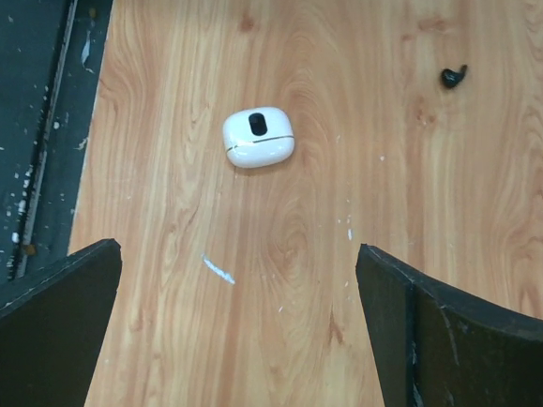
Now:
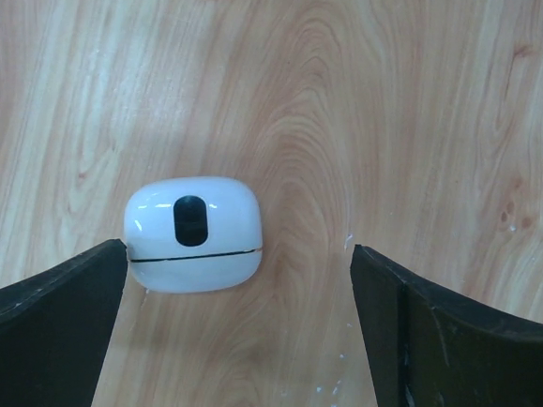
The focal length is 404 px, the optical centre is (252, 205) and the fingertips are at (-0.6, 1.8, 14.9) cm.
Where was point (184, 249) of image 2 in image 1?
[257, 137]
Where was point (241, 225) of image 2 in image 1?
[282, 124]
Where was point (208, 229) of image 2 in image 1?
[267, 126]
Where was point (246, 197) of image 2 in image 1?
[281, 113]
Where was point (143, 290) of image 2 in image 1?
[234, 175]
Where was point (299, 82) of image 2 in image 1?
[296, 65]
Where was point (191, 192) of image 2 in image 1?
[255, 112]
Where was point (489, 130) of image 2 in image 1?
[399, 77]
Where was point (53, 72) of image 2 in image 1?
[174, 76]
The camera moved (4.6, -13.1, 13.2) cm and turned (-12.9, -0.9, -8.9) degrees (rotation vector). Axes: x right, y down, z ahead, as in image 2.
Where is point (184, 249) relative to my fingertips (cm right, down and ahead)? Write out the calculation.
In image 1: (257, 137)
Lens distortion: small
With the camera's turn undone = (257, 137) rotated by (12.9, 0.9, 8.9) degrees = (282, 41)
Shift in y = 41 − 249 = -208 px
Pixels from centre = 41 − 205 = -164 px
Depth = (focal length × move down − pixels from centre × move ahead) ÷ shift = (404 × (-13.1) − (-164) × 13.2) ÷ (-208) = (-5292.4 − (-2164.8)) ÷ (-208) = -3127.6 ÷ (-208) = 15.0 cm
Right of the camera = (x − centre x) × depth ÷ focal length = (184 − 252) × 15.0 ÷ 404 = -2.5 cm
Down from the camera = (y − centre y) × depth ÷ focal length = (249 − 205) × 15.0 ÷ 404 = 1.6 cm
Offset = (right, down, depth) − fingertips = (-2.5, 1.6, 15.0) − (-0.6, 1.8, 14.9) = (-1.9, -0.2, 0.1) cm
Would closing now pinch that exact spot? yes
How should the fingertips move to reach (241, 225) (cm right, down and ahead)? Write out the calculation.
In image 1: (282, 124)
Lens distortion: small
With the camera's turn undone = (282, 124) rotated by (12.9, 0.9, 8.9) degrees = (311, 30)
Shift in y = 30 − 225 = -195 px
Pixels from centre = 30 − 205 = -175 px
Depth = (focal length × move down − pixels from centre × move ahead) ÷ shift = (404 × (-13.1) − (-175) × 13.2) ÷ (-195) = (-5292.4 − (-2310)) ÷ (-195) = -2982.4 ÷ (-195) = 15.3 cm
Right of the camera = (x − centre x) × depth ÷ focal length = (241 − 252) × 15.3 ÷ 404 = -0.4 cm
Down from the camera = (y − centre y) × depth ÷ focal length = (225 − 205) × 15.3 ÷ 404 = 0.8 cm
Offset = (right, down, depth) − fingertips = (-0.4, 0.8, 15.3) − (-0.6, 1.8, 14.9) = (0.2, -1.0, 0.4) cm
Would closing now pinch that exact spot? maybe
